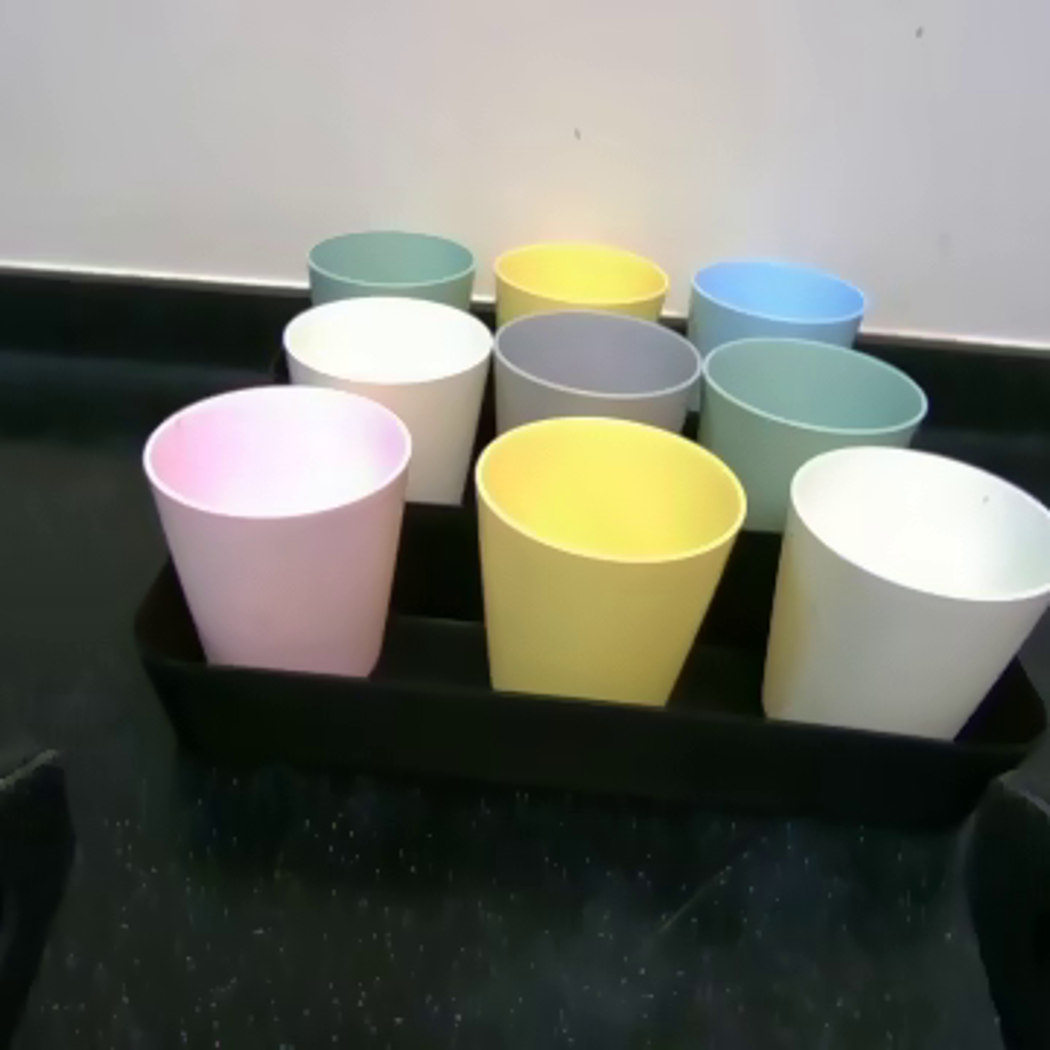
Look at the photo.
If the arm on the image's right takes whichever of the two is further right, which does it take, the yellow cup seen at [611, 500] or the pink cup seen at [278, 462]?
The yellow cup.
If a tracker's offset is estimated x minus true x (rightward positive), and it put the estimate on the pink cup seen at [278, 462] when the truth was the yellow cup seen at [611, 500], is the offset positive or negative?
Negative.
